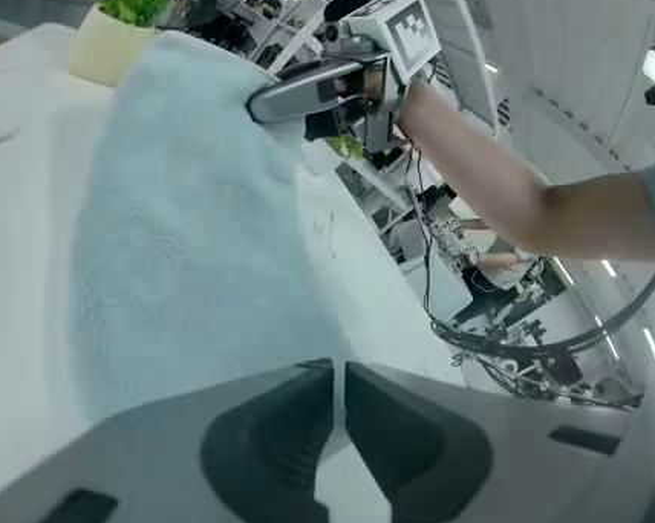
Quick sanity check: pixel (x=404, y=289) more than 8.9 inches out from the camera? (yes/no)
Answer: Yes
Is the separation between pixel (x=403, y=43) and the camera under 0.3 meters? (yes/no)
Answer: Yes
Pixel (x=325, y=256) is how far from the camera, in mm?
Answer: 307
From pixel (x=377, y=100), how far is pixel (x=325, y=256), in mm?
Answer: 195
